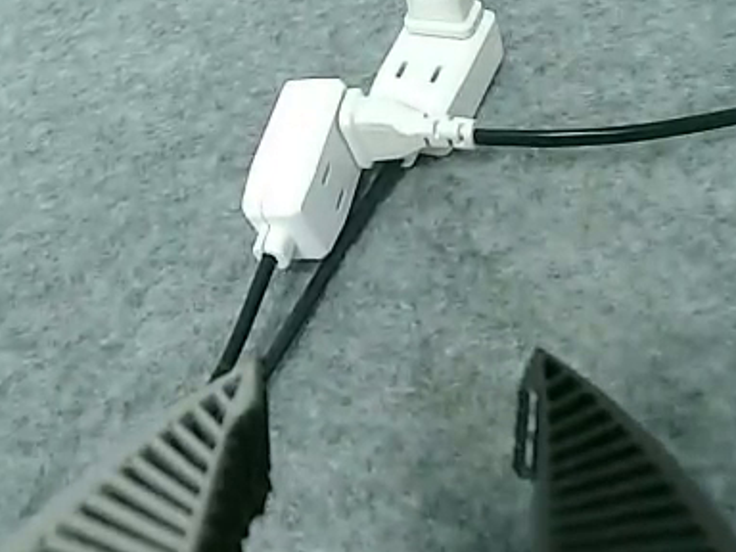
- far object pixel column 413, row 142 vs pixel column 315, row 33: pixel column 315, row 33
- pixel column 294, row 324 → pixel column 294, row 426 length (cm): 3
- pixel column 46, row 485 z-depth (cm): 24
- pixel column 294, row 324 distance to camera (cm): 24
